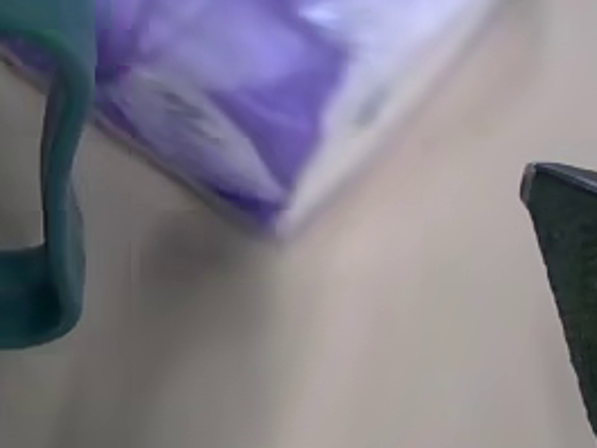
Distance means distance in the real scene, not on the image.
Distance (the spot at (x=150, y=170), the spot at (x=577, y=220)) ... 8.0 centimeters
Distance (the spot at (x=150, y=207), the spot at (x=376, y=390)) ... 4.6 centimeters
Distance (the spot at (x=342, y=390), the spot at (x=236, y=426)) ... 1.8 centimeters
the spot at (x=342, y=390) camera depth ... 14.4 centimeters
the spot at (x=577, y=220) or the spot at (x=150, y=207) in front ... the spot at (x=577, y=220)
